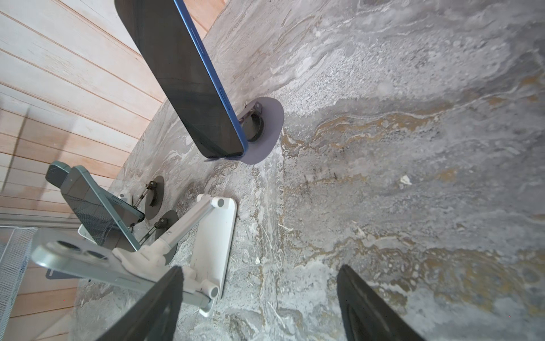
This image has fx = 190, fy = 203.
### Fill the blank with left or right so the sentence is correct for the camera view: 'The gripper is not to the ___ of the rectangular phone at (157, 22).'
Left

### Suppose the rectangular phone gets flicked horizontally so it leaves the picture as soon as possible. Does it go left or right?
Left

